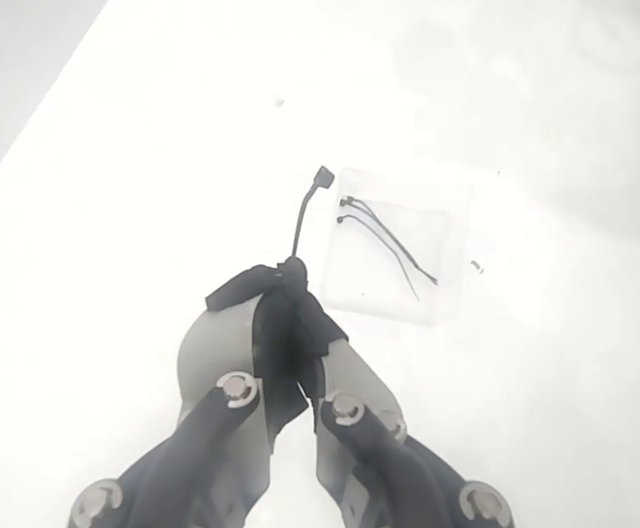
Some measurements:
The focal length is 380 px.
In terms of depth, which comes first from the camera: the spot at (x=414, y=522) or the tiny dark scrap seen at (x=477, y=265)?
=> the spot at (x=414, y=522)
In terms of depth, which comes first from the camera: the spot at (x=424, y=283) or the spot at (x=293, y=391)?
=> the spot at (x=293, y=391)
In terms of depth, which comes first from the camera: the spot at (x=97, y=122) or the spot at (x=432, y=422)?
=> the spot at (x=432, y=422)
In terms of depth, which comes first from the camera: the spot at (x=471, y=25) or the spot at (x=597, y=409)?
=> the spot at (x=597, y=409)
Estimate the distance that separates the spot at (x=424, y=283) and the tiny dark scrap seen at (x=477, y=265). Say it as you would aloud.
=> four centimetres
